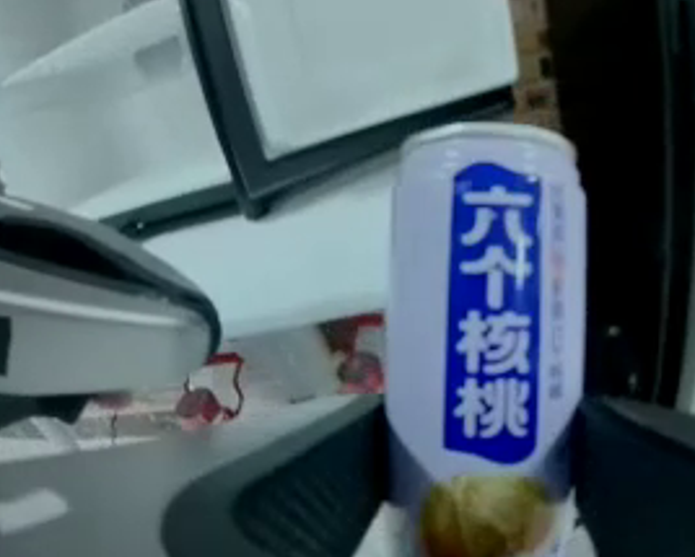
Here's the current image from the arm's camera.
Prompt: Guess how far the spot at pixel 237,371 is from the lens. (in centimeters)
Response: The spot at pixel 237,371 sits about 66.5 centimeters away.

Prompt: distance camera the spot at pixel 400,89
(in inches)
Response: Depth: 17.0 inches.

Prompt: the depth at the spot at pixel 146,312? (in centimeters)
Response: The camera is 12.0 centimeters from the spot at pixel 146,312.

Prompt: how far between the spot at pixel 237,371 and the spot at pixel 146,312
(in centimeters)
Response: Roughly 57.5 centimeters in a straight line.

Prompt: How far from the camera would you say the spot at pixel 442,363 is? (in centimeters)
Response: The spot at pixel 442,363 sits about 8.3 centimeters away.

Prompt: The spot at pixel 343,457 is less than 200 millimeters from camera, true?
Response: yes

